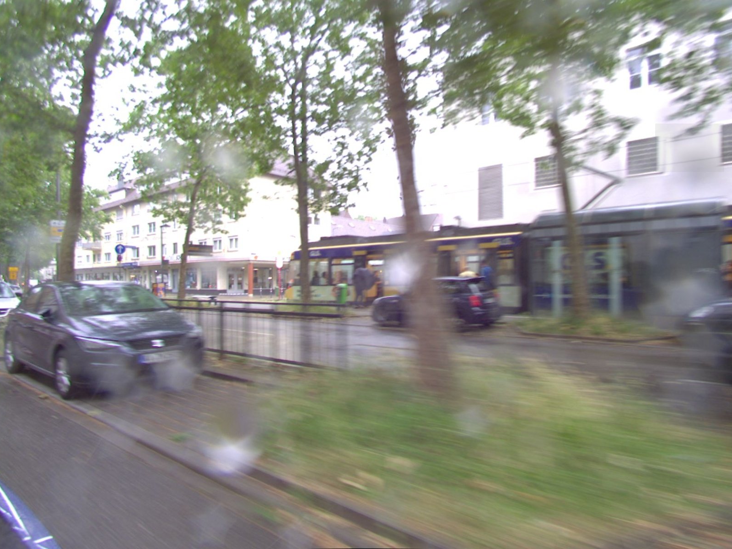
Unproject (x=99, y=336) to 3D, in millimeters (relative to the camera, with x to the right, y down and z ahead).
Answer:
(-3186, 726, 5472)

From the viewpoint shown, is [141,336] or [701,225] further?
[701,225]

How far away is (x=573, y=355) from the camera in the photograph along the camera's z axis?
10.5 m

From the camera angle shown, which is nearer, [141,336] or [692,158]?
[141,336]

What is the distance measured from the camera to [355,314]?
53.5 ft

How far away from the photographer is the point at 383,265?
18350mm

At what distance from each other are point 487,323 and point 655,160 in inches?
529

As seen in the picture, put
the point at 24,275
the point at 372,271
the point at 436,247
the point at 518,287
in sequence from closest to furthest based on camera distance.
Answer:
the point at 518,287
the point at 436,247
the point at 372,271
the point at 24,275

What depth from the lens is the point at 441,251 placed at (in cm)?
1666

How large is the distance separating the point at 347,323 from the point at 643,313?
8.38 metres

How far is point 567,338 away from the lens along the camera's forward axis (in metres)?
10.1

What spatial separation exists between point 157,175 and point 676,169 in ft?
82.1

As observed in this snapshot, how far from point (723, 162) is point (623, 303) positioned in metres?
9.76

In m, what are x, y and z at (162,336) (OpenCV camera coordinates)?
(-2.61, 0.78, 5.87)

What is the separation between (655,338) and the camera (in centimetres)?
942

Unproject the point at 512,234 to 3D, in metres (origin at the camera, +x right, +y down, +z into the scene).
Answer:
(4.84, -1.28, 15.08)

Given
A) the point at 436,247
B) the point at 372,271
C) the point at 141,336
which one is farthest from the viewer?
the point at 372,271

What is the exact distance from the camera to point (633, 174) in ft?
64.6

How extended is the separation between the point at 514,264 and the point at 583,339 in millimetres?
5341

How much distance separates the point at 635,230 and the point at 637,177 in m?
10.6

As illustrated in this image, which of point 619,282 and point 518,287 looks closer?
point 619,282

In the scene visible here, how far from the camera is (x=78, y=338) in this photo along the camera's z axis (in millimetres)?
5449

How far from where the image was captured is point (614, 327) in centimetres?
999
